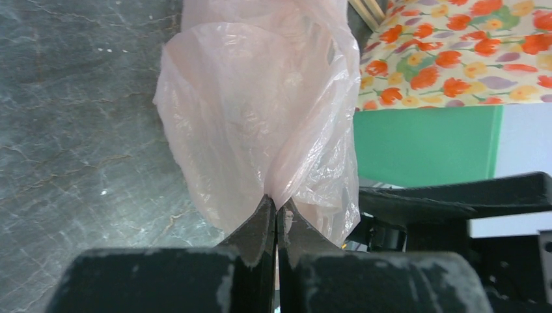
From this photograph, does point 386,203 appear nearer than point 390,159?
Yes

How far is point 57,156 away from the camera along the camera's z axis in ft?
0.774

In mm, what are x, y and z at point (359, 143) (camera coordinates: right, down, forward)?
(165, -30, 587)

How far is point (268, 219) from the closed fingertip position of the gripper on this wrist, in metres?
0.050

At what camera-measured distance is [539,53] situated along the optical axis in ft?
1.197

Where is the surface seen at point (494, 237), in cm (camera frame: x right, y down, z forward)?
(14.0, 5.2, 18.2)

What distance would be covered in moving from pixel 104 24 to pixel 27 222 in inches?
7.08

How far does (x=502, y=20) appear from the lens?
1.355ft

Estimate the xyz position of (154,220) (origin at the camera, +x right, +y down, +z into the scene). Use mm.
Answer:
(-139, 70, 308)

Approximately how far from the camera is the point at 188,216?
34.0 cm

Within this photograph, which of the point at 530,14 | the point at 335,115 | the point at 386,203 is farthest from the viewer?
the point at 530,14

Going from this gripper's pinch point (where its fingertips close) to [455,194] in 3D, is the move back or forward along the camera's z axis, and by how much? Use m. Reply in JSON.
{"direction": "forward", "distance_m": 0.029}

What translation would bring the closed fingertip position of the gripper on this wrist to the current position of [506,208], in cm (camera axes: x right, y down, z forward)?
(13.1, 1.1, 1.0)

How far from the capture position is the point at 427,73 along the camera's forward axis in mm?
424

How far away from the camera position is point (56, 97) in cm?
23.1

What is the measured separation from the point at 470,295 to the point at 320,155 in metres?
0.130

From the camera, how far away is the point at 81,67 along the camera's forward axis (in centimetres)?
24.1

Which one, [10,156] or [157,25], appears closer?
[10,156]

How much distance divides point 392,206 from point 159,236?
25.2cm

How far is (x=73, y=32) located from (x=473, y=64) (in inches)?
18.67

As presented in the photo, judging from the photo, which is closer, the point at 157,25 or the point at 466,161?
the point at 157,25

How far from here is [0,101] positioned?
0.207 meters

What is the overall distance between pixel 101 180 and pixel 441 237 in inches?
11.51

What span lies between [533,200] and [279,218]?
5.83 inches

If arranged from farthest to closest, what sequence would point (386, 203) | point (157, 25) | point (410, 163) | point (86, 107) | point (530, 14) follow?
point (410, 163) → point (530, 14) → point (157, 25) → point (86, 107) → point (386, 203)

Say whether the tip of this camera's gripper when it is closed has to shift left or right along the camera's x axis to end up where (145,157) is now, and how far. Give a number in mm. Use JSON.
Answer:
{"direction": "left", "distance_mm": 139}

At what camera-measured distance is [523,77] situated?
36.6 cm
